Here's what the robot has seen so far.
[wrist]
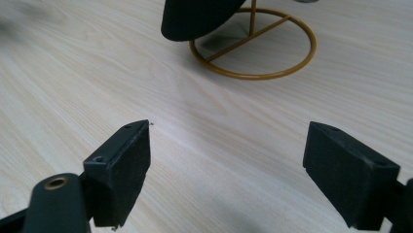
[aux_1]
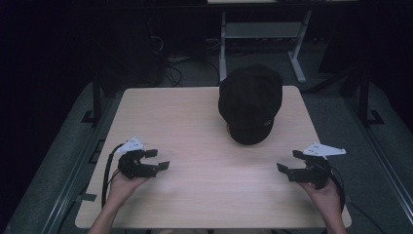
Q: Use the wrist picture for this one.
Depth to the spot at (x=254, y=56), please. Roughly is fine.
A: 25 cm
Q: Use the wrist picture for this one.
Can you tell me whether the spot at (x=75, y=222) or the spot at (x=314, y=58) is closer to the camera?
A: The spot at (x=75, y=222)
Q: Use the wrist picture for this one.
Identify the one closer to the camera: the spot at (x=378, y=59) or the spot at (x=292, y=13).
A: The spot at (x=378, y=59)
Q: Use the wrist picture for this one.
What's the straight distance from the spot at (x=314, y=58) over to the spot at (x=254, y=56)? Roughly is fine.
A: 7 cm
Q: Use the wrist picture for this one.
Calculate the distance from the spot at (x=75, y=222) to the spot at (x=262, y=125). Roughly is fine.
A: 17 cm
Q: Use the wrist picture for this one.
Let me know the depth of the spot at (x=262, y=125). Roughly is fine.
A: 19 cm
